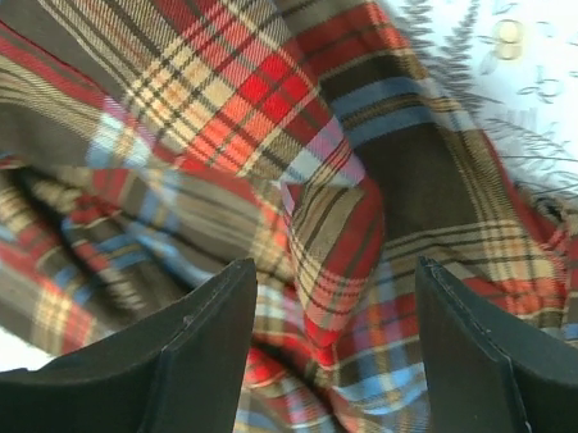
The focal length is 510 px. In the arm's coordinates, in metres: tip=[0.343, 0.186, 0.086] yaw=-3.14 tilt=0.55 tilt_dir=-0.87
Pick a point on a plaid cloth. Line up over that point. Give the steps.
Plaid cloth: pixel (174, 91)
Spot straight below the gripper: (371, 219)
Offset right in the image ≈ -0.059 m
Offset up in the image ≈ 0.045 m
Image right, in the arm's axes = (cos(yaw), sin(yaw)) = (cos(-3.14), sin(-3.14)) = (-1.000, -0.002)
Image up, in the arm's axes = (-sin(yaw), cos(yaw)) = (0.002, -1.000)
Move = offset right * image right + offset up * image up = -0.059 * (-1.000, -0.002) + 0.045 * (0.002, -1.000) = (0.059, -0.045) m
Target = tip + move = (0.343, 0.186) + (0.059, -0.045) = (0.402, 0.141) m
Distance to move = sqrt(0.059^2 + (-0.045)^2) = 0.074 m
Lined up before moving (within 0.02 m)? 0.074 >= 0.02, so no
